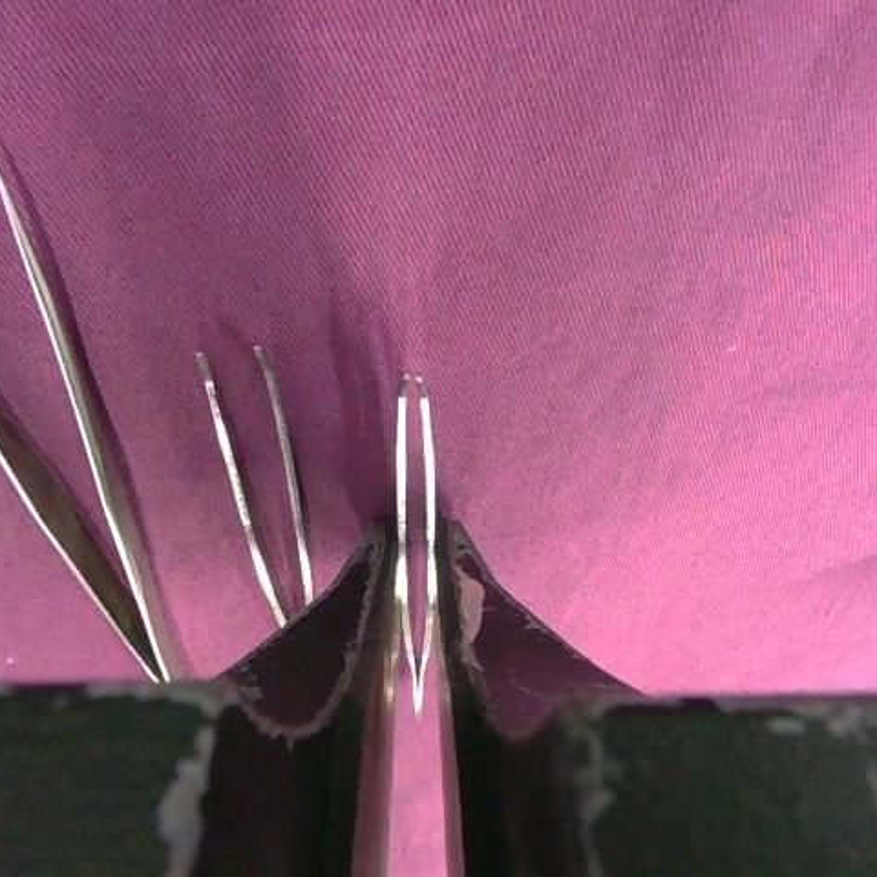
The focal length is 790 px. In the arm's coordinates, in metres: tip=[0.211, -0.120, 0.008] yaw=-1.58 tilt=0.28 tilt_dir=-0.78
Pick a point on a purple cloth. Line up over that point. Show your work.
Purple cloth: pixel (759, 245)
Going straight down, the gripper lands at: (414, 536)
Error right in the picture ≈ 0.056 m
Error up in the picture ≈ 0.055 m
Picture right, in the arm's axes = (cos(yaw), sin(yaw)) = (cos(-1.58), sin(-1.58)) = (-0.009, -1.000)
Picture up, in the arm's axes = (-sin(yaw), cos(yaw)) = (1.000, -0.009)
Move = error right × picture right + error up × picture up = 0.056 × (-0.009, -1.000) + 0.055 × (1.000, -0.009) = (0.054, -0.056) m
Target = tip + move = (0.211, -0.120) + (0.054, -0.056) = (0.265, -0.176) m
Length of the move = √(0.054² + (-0.056)²) = 0.078 m
Already lined up (within 0.02 m)? 0.078 ≥ 0.02, so no
